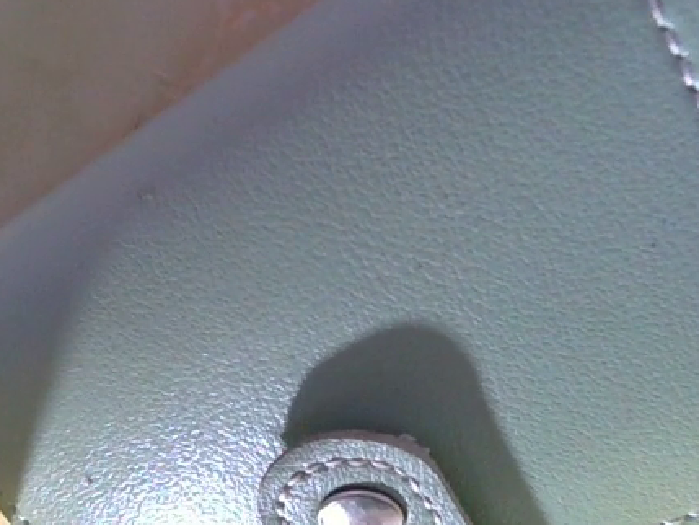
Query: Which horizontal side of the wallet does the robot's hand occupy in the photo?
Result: left
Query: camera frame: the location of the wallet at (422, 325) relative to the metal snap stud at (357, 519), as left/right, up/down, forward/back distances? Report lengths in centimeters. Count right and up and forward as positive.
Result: 1, 2, 0
